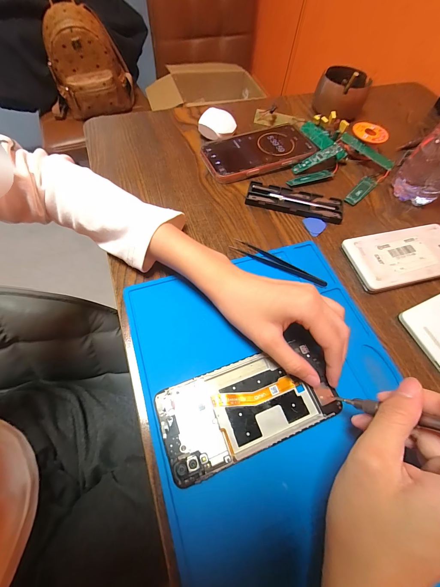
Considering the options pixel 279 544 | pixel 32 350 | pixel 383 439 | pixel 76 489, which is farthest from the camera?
pixel 32 350

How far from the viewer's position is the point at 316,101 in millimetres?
455

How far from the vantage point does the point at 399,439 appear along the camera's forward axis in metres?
0.140

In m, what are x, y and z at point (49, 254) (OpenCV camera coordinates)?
(-0.831, -0.189, 1.223)

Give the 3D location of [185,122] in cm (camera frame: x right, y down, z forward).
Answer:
(-5.8, -28.5, 41.8)

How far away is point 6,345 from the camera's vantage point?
427mm

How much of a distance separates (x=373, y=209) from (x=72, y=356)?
1.812 feet

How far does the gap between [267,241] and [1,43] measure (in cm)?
112.0

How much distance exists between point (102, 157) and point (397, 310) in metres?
0.435

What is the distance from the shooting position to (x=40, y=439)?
35.6 cm

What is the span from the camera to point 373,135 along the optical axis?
38.7 cm

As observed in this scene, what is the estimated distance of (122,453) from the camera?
38.6 centimetres

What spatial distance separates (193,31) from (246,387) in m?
1.439

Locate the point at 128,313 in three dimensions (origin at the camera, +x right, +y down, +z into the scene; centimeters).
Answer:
(-9.1, 2.0, 25.1)

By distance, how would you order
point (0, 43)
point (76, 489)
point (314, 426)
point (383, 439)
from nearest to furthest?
point (383, 439)
point (314, 426)
point (76, 489)
point (0, 43)

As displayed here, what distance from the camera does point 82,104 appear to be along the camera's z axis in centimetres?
85.9

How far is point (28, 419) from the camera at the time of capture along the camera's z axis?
0.370 meters

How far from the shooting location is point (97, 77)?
2.655ft

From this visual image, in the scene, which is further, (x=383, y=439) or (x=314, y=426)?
(x=314, y=426)

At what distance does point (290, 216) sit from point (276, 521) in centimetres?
30.8

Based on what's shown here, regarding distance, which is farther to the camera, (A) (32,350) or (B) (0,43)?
(B) (0,43)

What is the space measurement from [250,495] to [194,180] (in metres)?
0.356
